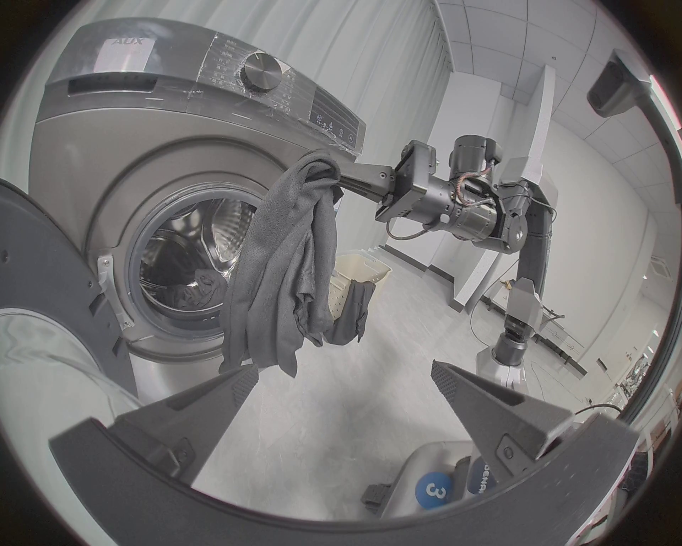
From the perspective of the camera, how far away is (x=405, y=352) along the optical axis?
97.0cm

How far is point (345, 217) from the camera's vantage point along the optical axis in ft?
5.147

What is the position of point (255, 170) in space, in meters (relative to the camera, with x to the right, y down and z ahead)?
(-0.141, -0.168, 0.264)

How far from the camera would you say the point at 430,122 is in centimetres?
175.5

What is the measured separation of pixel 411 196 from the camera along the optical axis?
6.03 inches

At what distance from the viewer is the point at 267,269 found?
176 mm

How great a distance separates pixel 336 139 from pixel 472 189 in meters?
0.287

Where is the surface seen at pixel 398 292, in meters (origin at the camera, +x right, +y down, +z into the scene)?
(0.516, 0.188, 1.614)

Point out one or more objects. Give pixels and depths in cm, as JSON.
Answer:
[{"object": "cream laundry basket", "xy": [354, 266], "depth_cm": 112.5}, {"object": "dark cloth", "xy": [352, 316], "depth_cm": 74.3}]

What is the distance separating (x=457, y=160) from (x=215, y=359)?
24.45 inches

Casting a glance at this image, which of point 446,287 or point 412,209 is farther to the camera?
point 446,287

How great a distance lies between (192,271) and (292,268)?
549mm

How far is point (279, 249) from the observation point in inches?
6.87

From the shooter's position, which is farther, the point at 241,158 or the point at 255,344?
the point at 241,158

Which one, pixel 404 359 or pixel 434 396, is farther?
pixel 404 359

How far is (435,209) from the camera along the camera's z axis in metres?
0.180

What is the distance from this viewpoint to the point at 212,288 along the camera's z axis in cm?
48.6

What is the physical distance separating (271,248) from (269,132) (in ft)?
0.690
